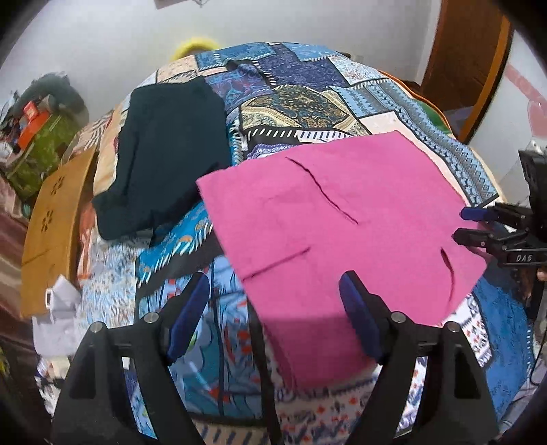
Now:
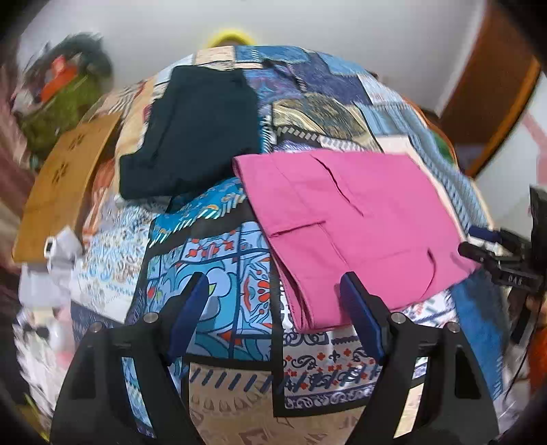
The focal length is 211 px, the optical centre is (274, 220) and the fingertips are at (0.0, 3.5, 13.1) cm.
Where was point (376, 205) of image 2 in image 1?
[372, 205]
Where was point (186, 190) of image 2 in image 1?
[164, 219]
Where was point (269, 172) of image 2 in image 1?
[237, 190]
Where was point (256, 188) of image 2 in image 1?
[223, 214]
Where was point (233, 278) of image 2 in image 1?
[212, 326]
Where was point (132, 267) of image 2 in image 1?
[125, 310]
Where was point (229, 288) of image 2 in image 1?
[210, 337]
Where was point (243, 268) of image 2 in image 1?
[220, 315]
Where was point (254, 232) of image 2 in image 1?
[227, 270]
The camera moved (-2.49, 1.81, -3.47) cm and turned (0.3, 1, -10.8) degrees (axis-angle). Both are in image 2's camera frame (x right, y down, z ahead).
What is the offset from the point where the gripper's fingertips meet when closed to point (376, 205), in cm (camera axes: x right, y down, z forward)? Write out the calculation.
Match in image 1: (372, 205)
Lens distortion: too large to triangulate
Depth by eye: about 19.7 cm
Right of the camera: about 10.4 cm
Down from the camera: about -1.5 cm
From the fingertips = (right, down, depth) - fingertips = (10.4, -1.5, 19.7) - (0.0, 3.5, 13.1) = (10.4, -5.0, 6.6) cm
Between the fingers? no
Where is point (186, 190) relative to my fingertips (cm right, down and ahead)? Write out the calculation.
Match in image 1: (164, 219)
Lens distortion: too large to triangulate
Depth by eye: about 30.0 cm
Right of the camera: about -13.4 cm
Down from the camera: about -4.6 cm
From the fingertips = (right, down, depth) - fingertips = (-13.4, -4.6, 30.0) - (0.0, 3.5, 13.1) = (-13.4, -8.1, 16.9) cm
Between the fingers? no
